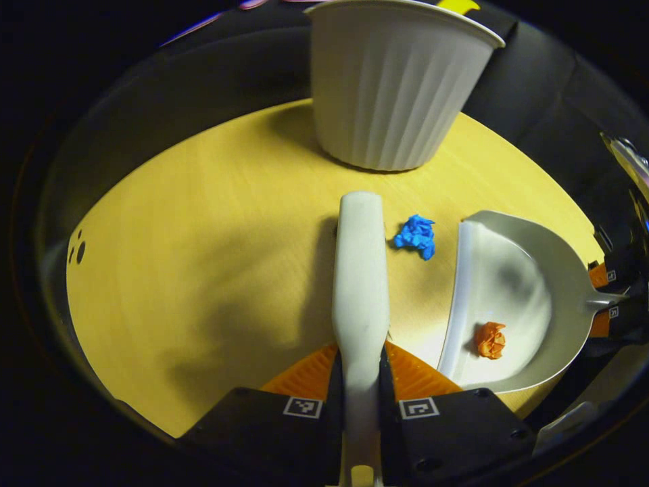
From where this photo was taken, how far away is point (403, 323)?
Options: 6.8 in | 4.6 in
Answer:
6.8 in
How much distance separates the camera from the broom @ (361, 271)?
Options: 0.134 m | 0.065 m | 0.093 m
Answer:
0.134 m
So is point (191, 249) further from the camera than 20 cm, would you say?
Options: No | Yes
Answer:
Yes
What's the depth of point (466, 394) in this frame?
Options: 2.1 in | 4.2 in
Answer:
2.1 in
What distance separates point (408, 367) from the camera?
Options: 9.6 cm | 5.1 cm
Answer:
9.6 cm
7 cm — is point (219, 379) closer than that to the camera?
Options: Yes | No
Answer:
No
